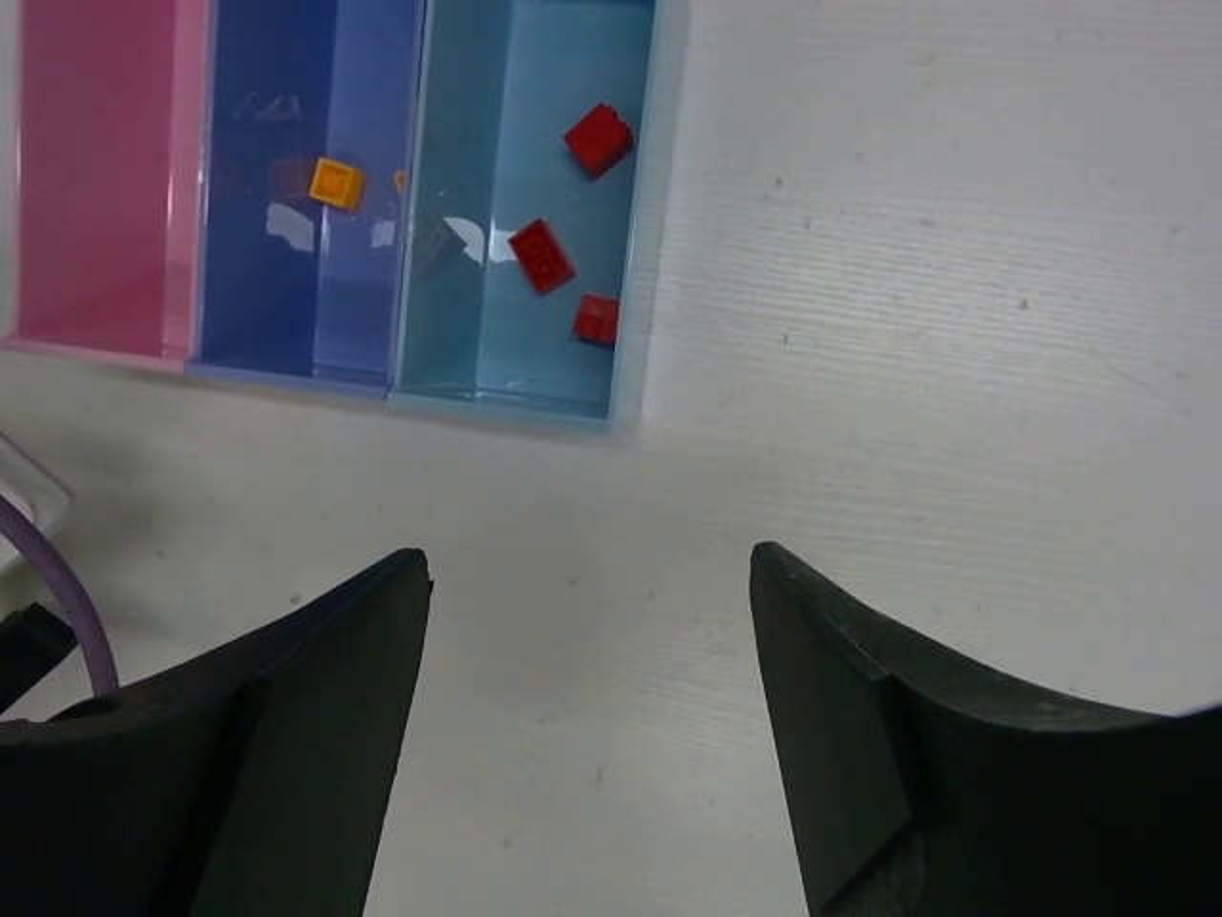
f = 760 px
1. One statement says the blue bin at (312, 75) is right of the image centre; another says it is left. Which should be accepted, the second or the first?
the second
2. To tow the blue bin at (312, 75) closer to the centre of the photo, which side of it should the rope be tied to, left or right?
right
